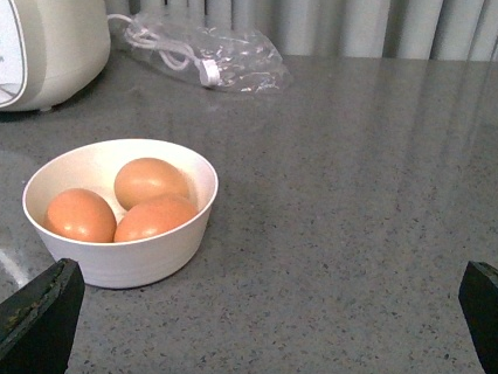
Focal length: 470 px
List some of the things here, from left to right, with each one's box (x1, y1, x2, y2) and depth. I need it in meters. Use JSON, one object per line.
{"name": "white oval bowl", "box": [22, 139, 219, 289], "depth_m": 0.333}
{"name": "brown egg", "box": [43, 188, 117, 243], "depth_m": 0.273}
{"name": "white cable in plastic bag", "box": [109, 6, 291, 92], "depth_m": 0.633}
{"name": "brown egg", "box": [113, 158, 189, 210], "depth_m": 0.311}
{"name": "brown egg", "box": [115, 194, 198, 242], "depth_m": 0.270}

